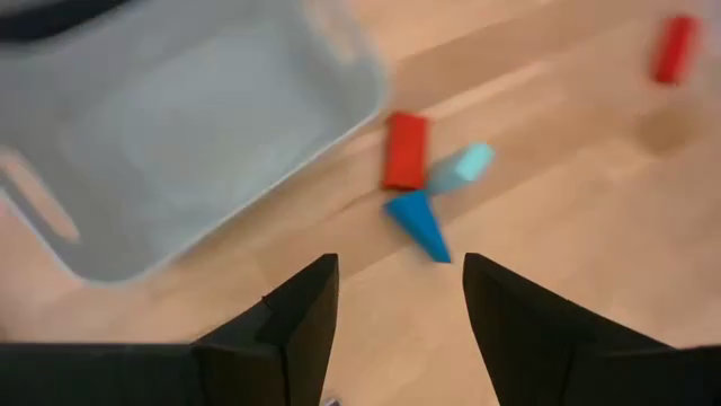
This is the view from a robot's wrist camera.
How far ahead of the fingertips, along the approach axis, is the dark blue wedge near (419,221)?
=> 16.2 cm
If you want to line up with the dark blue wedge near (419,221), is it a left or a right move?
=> right
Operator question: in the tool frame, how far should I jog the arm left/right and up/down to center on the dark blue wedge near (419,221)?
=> 3.2 cm right, 5.1 cm down
